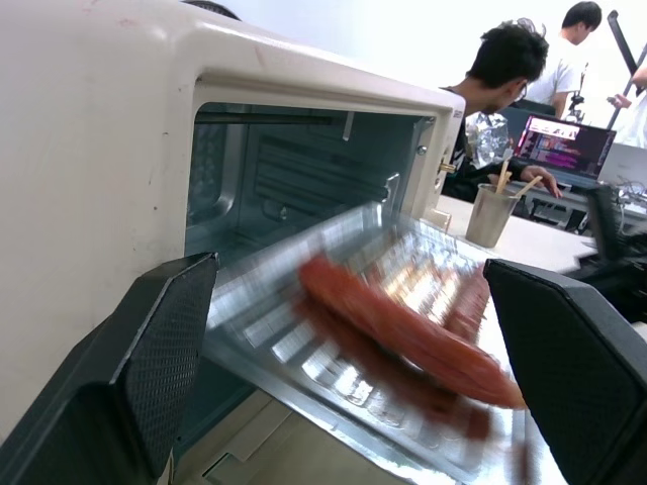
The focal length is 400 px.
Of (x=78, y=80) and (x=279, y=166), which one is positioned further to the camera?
(x=279, y=166)

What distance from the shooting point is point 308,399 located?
13.8 centimetres

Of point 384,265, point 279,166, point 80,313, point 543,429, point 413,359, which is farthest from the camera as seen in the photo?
point 279,166

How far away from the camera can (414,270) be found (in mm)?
244

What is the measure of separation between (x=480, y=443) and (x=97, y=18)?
0.541 feet

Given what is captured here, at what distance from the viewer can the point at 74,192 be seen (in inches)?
4.00

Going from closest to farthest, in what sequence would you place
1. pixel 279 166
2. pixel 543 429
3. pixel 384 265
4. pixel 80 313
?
1. pixel 543 429
2. pixel 80 313
3. pixel 384 265
4. pixel 279 166

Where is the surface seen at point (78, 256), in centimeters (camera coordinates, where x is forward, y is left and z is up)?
(10.6, 6.6, -0.3)

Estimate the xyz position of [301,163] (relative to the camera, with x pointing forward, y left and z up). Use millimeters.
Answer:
(393, 21, 79)

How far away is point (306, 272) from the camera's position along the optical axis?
0.20 metres

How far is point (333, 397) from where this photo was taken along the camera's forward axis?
0.14 meters

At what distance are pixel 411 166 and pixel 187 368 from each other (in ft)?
1.03

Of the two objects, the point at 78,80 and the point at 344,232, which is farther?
the point at 344,232

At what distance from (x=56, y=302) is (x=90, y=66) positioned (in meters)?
0.07

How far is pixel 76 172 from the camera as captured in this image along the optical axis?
10.0cm

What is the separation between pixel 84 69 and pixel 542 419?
12.6 centimetres

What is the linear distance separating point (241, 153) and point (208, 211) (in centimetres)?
6.7

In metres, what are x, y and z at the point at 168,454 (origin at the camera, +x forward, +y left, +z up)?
(0.073, 0.029, -0.039)

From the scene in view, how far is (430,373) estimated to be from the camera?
0.15m

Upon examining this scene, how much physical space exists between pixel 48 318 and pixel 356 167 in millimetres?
305

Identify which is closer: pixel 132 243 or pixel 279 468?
pixel 132 243

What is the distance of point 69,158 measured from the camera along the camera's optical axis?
99 mm

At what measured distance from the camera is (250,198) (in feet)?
1.35
